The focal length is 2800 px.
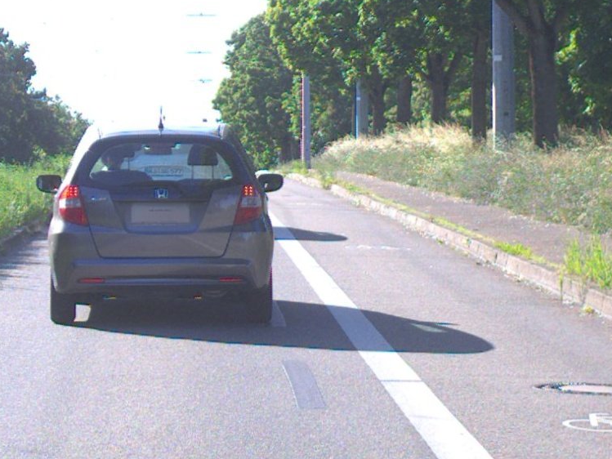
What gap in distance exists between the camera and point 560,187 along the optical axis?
41.3 metres

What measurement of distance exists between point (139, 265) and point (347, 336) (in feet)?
5.15

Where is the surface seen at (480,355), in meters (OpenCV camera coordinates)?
(1.13, 0.81, 18.24)

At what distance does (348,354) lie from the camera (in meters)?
18.0

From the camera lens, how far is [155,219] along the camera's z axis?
19.7m

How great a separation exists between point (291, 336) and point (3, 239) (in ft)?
35.2

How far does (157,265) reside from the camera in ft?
64.5

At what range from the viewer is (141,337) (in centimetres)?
1930

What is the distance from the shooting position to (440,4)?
61519mm

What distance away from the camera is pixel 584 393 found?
52.0 ft

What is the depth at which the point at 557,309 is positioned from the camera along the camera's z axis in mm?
22911

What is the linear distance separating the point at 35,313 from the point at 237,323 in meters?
1.87

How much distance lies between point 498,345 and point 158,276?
8.15 feet

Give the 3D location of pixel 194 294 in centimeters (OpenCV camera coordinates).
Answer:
(-79, 46, 1978)

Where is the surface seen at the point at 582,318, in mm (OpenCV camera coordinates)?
(2147, 682, 21845)

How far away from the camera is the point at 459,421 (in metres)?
14.2

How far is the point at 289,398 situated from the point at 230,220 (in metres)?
4.70
